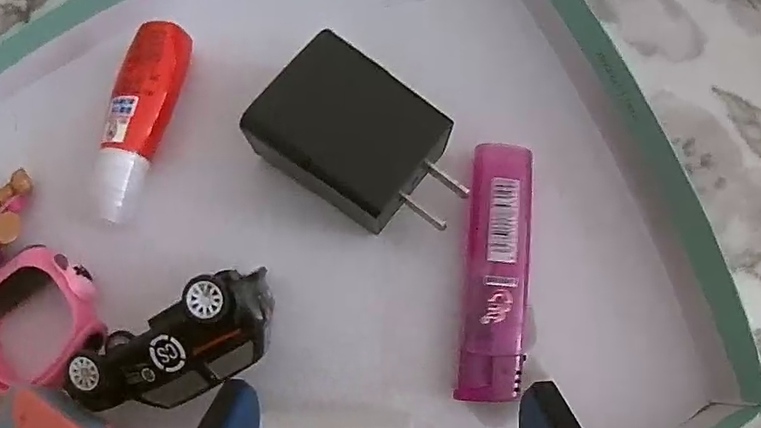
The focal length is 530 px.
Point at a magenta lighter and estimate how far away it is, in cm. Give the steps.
Pixel: (500, 190)
Edge pixels: (487, 401), (507, 145)
Span in the image = sqrt((507 - 487)**2 + (401 - 145)**2) = 257 px
Real span ~ 7.9 cm
Distance = focal length * real span / span in the image = 530 * 7.9 / 257 = 16.3 cm
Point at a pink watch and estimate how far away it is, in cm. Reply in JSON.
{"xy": [25, 275], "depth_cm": 15.4}
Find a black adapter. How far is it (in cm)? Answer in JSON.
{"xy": [333, 120], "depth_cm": 14.7}
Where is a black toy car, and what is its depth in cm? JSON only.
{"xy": [196, 344], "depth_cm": 13.2}
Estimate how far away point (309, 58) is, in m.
0.15
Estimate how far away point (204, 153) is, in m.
0.17
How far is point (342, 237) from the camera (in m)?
0.17
